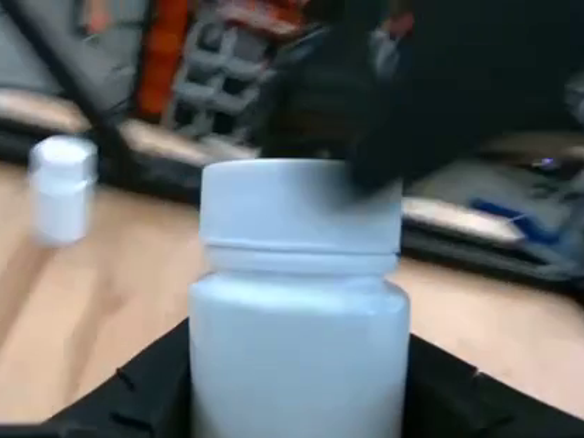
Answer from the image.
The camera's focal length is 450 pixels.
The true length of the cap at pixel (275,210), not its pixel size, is 3.4cm.
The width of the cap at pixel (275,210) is 1.5cm.
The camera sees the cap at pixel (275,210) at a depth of 7.2cm.
